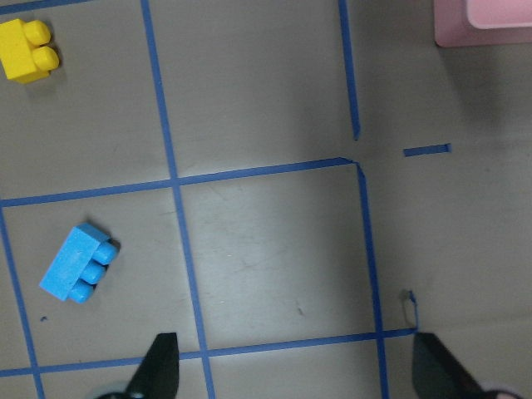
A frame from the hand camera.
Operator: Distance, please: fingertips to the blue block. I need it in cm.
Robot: 41.3 cm
